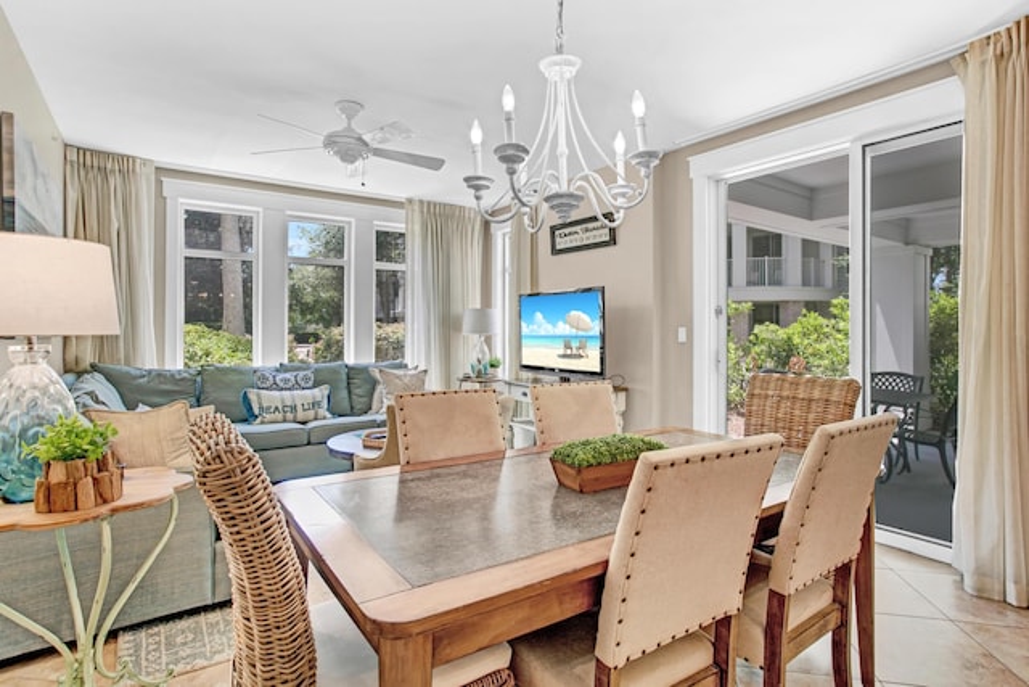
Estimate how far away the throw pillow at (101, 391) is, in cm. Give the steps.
Edges: (69, 387), (126, 409)
Actual span ≈ 37.9 cm
Span in pixels = √((126 - 69)² + (409 - 387)²) = 61 px
Focal length ≈ 560 px
Distance = focal length × actual span / span in pixels = 560 × 37.9 / 61 = 347.9 cm
